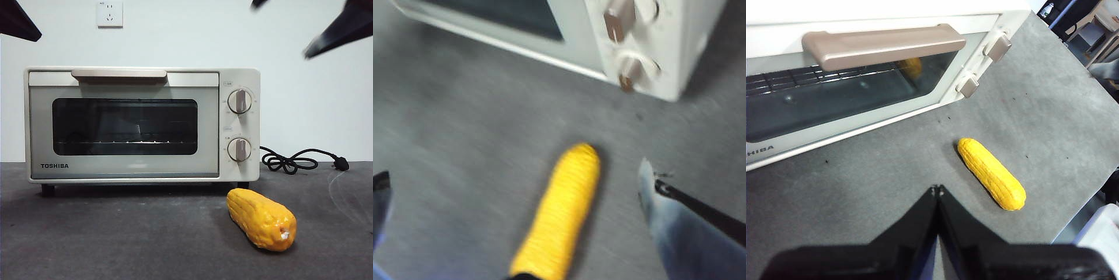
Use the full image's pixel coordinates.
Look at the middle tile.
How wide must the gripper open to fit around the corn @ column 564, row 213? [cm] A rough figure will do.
Approximately 4 centimetres
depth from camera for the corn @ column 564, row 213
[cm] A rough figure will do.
Approximately 30 centimetres
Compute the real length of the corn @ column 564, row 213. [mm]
Approximately 122 millimetres
